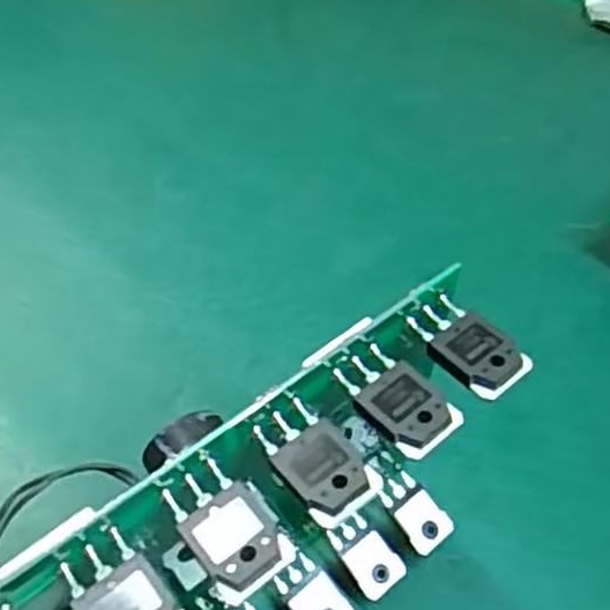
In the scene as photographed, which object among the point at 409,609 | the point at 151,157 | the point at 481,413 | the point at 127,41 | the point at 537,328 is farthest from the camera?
the point at 127,41

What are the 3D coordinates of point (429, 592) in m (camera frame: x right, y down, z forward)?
(0.044, 0.101, 0.277)

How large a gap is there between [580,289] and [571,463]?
0.094 metres

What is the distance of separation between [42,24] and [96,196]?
0.182 meters

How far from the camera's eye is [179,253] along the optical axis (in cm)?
37.3

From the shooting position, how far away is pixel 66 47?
1.617 feet

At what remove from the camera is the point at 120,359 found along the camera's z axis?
332 mm

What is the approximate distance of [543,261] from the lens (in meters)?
0.379

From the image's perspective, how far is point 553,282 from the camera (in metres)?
0.372

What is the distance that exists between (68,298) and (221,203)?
0.092 m

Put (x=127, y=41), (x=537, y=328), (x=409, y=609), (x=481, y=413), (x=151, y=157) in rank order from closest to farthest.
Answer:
(x=409, y=609) → (x=481, y=413) → (x=537, y=328) → (x=151, y=157) → (x=127, y=41)

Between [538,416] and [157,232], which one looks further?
[157,232]

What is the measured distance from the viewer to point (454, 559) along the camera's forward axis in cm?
28.6

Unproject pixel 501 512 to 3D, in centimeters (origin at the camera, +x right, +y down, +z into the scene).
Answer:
(7.6, 7.9, 30.0)

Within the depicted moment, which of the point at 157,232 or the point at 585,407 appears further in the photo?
the point at 157,232

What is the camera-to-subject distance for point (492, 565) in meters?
0.287

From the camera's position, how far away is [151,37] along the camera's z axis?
0.509 meters

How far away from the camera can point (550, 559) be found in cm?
29.0

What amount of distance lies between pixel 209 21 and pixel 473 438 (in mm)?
349

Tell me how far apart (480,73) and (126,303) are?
0.931ft

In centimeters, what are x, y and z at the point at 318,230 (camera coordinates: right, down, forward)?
(0.7, -3.7, 38.8)

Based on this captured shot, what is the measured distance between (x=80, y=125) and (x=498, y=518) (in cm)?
30.2
